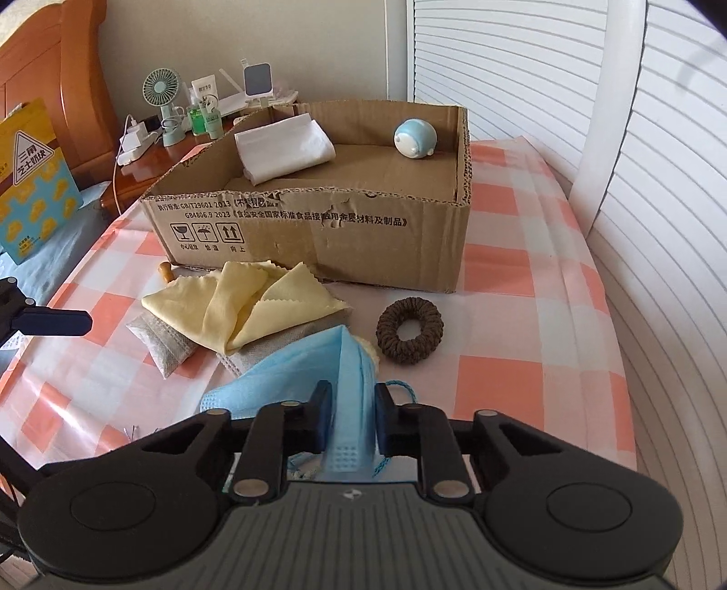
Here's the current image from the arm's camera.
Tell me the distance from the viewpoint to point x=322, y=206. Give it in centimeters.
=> 20.4
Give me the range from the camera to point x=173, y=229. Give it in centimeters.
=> 24.6
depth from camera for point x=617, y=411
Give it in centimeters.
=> 16.5
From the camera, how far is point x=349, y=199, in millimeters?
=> 196
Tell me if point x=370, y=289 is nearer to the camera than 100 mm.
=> No
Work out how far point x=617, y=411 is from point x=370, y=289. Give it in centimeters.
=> 19.8
